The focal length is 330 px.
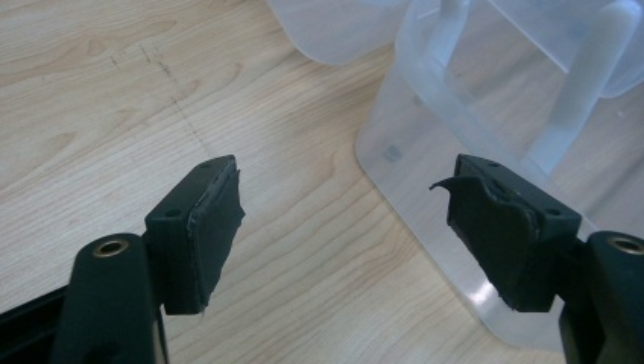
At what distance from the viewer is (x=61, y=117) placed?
0.203 metres

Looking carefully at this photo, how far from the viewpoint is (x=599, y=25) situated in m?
0.093

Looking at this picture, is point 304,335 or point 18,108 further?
point 18,108

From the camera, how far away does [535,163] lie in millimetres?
121

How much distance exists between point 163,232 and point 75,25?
0.244 metres

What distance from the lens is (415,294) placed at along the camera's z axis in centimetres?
19.8

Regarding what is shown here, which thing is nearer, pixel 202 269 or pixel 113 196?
pixel 202 269

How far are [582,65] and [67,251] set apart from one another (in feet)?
0.791

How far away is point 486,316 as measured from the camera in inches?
7.88

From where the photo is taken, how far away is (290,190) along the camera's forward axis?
21.1 centimetres

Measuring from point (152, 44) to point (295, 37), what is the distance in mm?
105

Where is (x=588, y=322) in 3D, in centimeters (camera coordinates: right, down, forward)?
(5.1, 2.7, 6.3)

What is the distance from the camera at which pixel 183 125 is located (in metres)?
0.215

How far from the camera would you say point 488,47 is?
29.7cm

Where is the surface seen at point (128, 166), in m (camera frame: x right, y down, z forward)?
(-0.117, -0.010, 0.199)

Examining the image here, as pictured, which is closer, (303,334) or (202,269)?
(202,269)

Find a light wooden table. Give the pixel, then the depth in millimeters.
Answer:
[114, 91], 216 millimeters

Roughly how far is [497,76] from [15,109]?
0.353m
